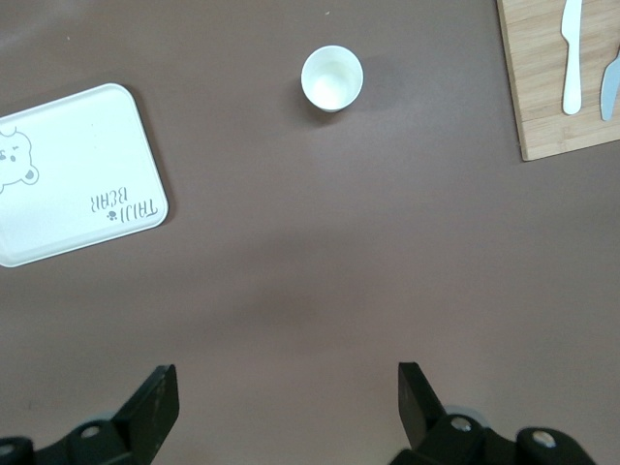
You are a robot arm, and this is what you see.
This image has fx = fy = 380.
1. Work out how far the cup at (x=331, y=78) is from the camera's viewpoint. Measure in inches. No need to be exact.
Approximately 21 in.
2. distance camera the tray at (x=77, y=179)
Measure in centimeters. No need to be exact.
Its depth is about 58 cm.
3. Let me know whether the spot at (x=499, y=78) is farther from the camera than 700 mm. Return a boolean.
False
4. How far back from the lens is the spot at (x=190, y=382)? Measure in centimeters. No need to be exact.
It's about 62 cm away.
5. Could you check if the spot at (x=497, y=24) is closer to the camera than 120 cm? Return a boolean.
True
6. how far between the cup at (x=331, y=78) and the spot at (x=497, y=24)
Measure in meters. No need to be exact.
About 0.24 m, straight-line.
